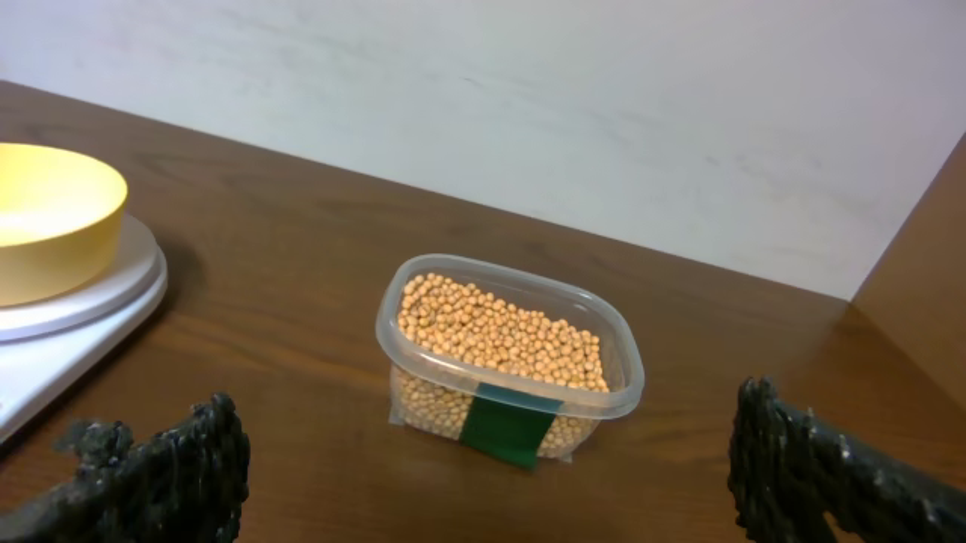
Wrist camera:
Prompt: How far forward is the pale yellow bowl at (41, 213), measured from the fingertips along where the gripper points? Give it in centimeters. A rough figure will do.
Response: Only counting the approach direction, the pale yellow bowl at (41, 213) is forward of the fingertip plane by 22 cm.

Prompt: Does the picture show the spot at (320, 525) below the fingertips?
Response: Yes.

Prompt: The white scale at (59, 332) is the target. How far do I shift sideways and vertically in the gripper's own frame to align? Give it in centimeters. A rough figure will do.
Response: To line the gripper up with the white scale at (59, 332) in its own frame, it should move 23 cm to the left and 7 cm down.

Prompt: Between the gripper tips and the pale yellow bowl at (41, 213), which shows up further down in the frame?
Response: In the frame, the gripper tips appear further down.

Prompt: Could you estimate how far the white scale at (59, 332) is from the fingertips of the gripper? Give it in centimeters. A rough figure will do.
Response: Straight-line range from the fingertips to the white scale at (59, 332): 28 cm.

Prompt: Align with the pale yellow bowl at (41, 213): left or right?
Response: The side of the gripper that the pale yellow bowl at (41, 213) is on is the left.

